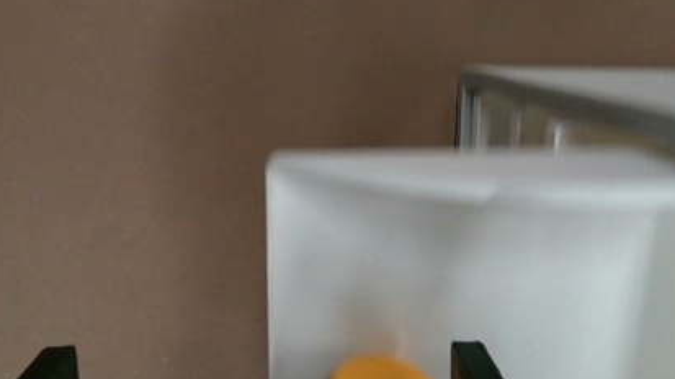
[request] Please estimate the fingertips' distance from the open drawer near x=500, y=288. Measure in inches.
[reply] That's about 3.9 in.
